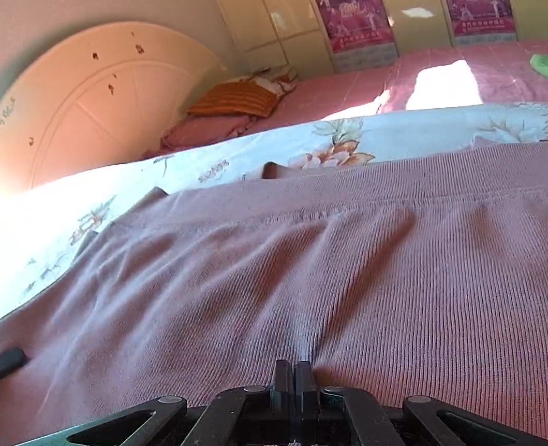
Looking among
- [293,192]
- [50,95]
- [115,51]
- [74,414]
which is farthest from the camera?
[115,51]

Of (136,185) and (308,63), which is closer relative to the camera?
(136,185)

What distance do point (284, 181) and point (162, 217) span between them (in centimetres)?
11.3

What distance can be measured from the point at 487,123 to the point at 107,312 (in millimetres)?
324

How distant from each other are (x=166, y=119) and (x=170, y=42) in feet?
1.435

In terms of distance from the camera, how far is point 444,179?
0.231 meters

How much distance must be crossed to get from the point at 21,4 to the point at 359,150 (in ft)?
5.034

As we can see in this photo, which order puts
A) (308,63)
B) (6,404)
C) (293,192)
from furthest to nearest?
(308,63) > (293,192) > (6,404)

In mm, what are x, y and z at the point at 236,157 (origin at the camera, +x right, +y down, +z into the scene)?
(-40, -69, 401)

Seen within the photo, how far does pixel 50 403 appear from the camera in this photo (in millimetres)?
176

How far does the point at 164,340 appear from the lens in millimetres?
195

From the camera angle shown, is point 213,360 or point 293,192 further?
point 293,192

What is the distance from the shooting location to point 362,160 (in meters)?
0.298

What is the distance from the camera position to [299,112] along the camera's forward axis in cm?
153.5

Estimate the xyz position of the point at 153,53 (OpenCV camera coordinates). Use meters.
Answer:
(-0.566, -0.814, 1.649)

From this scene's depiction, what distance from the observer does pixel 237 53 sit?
7.889 feet

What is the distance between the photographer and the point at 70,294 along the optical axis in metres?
0.286

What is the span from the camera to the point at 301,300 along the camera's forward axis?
0.184 meters

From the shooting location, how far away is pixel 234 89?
5.654 feet

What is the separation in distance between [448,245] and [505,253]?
0.098ft

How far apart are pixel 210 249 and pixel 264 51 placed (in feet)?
7.854

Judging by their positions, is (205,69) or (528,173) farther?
(205,69)

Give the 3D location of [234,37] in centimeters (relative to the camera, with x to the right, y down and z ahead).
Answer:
(-26.7, -123.8, 234.6)
